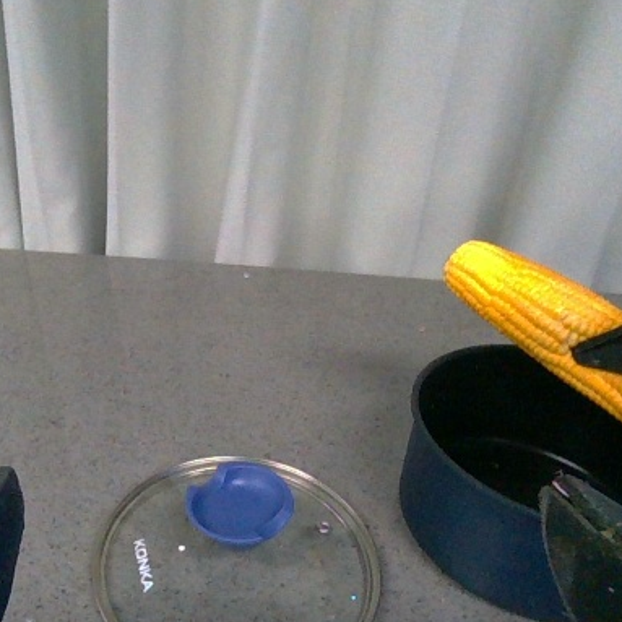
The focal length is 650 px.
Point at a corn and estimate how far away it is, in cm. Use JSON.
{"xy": [544, 309], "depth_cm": 35.0}
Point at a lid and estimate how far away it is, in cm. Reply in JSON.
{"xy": [255, 616], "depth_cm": 35.6}
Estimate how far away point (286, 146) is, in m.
0.670
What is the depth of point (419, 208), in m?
0.690
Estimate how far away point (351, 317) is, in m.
0.652
